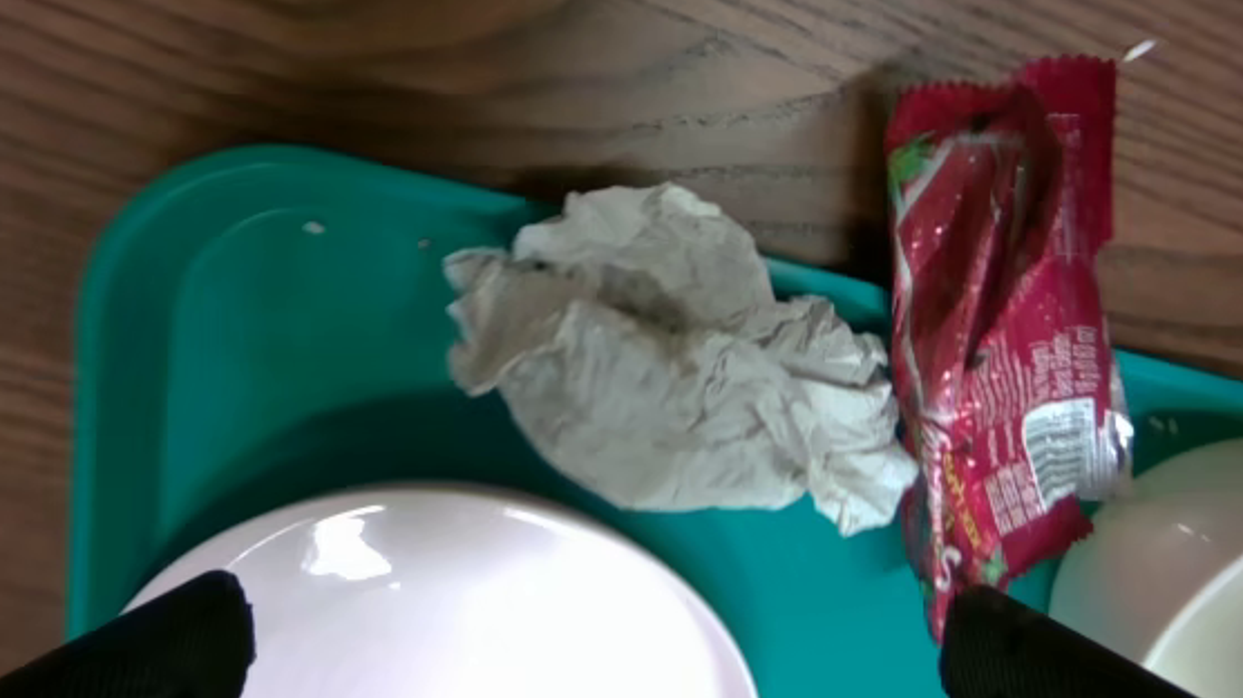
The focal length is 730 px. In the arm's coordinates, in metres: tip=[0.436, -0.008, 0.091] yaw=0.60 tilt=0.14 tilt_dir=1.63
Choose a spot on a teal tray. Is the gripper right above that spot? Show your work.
Teal tray: pixel (267, 397)
Going straight down, the gripper lands at: (573, 416)
Gap right in the picture ≈ -0.076 m
Gap up in the picture ≈ -0.009 m (measured in the arm's xy plane; from this camera angle, the point appears above the landing spot)
Picture right, in the arm's axes = (cos(yaw), sin(yaw)) = (cos(0.60), sin(0.60)) = (0.825, 0.565)
Picture up, in the arm's axes = (-sin(yaw), cos(yaw)) = (-0.565, 0.825)
Move = gap right × picture right + gap up × picture up = -0.076 × (0.825, 0.565) + (-0.009) × (-0.565, 0.825) = (-0.058, -0.050) m
Target = tip + move = (0.436, -0.008) + (-0.058, -0.050) = (0.378, -0.058) m
Length of the move = √((-0.058)² + (-0.050)²) = 0.077 m
Lined up (within 0.02 m)? 0.077 ≥ 0.02, so no
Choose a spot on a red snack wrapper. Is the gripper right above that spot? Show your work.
Red snack wrapper: pixel (995, 151)
Going straight down, the gripper lands at: (573, 416)
Gap right in the picture ≈ 0.083 m
Gap up in the picture ≈ 0.054 m
Picture right, in the arm's axes = (cos(yaw), sin(yaw)) = (cos(0.60), sin(0.60)) = (0.825, 0.565)
Picture up, in the arm's axes = (-sin(yaw), cos(yaw)) = (-0.565, 0.825)
Move = gap right × picture right + gap up × picture up = 0.083 × (0.825, 0.565) + 0.054 × (-0.565, 0.825) = (0.038, 0.091) m
Target = tip + move = (0.436, -0.008) + (0.038, 0.091) = (0.474, 0.083) m
Length of the move = √(0.038² + 0.091²) = 0.099 m
Lined up (within 0.02 m)? 0.099 ≥ 0.02, so no
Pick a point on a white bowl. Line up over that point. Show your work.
White bowl: pixel (1185, 580)
Going straight down, the gripper lands at: (573, 416)
Gap right in the picture ≈ 0.146 m
Gap up in the picture ≈ -0.043 m
Picture right, in the arm's axes = (cos(yaw), sin(yaw)) = (cos(0.60), sin(0.60)) = (0.825, 0.565)
Picture up, in the arm's axes = (-sin(yaw), cos(yaw)) = (-0.565, 0.825)
Move = gap right × picture right + gap up × picture up = 0.146 × (0.825, 0.565) + (-0.043) × (-0.565, 0.825) = (0.145, 0.047) m
Target = tip + move = (0.436, -0.008) + (0.145, 0.047) = (0.581, 0.039) m
Length of the move = √(0.145² + 0.047²) = 0.152 m
Lined up before the move (within 0.02 m)? 0.152 ≥ 0.02, so no
